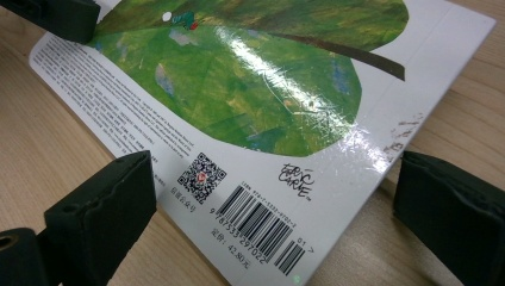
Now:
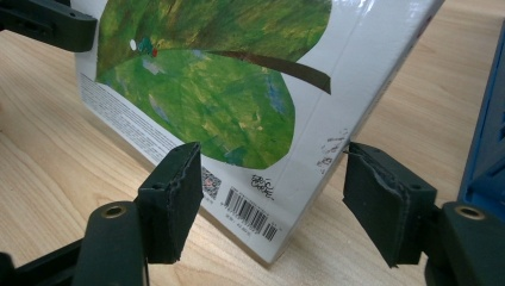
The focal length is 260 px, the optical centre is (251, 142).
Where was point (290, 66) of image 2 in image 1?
moved
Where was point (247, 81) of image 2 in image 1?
moved
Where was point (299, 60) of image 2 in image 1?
moved
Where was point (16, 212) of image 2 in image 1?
[39, 140]
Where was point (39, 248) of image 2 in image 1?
[63, 180]
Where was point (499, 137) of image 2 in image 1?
out of view
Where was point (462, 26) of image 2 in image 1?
out of view
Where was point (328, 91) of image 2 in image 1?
moved
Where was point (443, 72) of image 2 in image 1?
out of view
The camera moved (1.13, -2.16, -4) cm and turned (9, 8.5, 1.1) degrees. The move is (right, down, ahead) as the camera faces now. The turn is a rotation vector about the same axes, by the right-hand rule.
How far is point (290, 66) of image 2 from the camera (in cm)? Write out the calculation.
Match in image 1: it moved, so can't triangulate
Estimated depth ≈ 8.2 cm
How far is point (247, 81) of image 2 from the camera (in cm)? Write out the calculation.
Match in image 1: it moved, so can't triangulate
Estimated depth ≈ 9.2 cm
